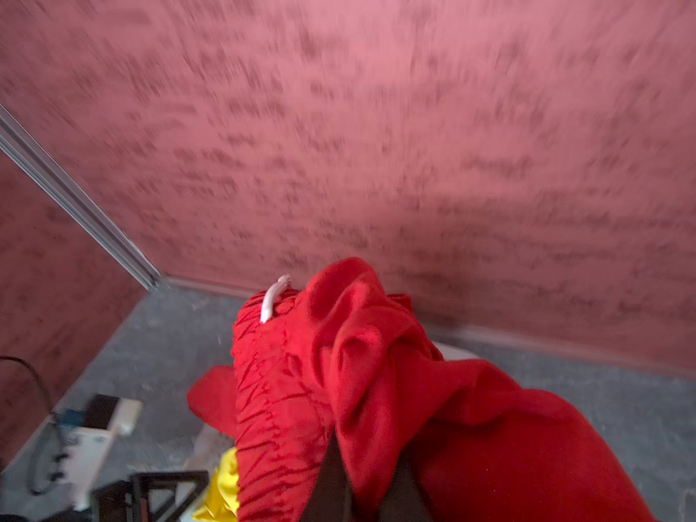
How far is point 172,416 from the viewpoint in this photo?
0.524m

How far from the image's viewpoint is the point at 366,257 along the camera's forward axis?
1.553 feet

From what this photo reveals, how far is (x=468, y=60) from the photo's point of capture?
0.792 feet

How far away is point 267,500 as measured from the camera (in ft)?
0.307

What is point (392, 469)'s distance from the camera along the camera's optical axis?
0.066 metres

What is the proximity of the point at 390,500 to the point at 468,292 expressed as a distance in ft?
1.449

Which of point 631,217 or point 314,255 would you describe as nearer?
point 631,217

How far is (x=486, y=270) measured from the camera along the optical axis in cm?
41.4

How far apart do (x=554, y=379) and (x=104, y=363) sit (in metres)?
0.837

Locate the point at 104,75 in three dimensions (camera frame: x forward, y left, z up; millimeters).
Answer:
(370, 301, 215)

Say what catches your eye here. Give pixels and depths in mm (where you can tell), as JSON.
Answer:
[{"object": "yellow shorts", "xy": [220, 493], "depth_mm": 343}, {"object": "red shorts", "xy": [352, 361]}, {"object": "white cord", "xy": [272, 296]}]

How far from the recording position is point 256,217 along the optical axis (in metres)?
0.484

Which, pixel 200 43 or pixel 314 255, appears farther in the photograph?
pixel 314 255

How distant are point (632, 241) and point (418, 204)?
9.49 inches

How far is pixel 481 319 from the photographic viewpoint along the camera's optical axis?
50.5cm

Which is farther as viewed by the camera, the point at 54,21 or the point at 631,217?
the point at 54,21

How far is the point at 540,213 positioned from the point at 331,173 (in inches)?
9.80

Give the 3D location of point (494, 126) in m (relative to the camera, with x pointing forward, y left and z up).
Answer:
(0.272, -0.140, 0.120)
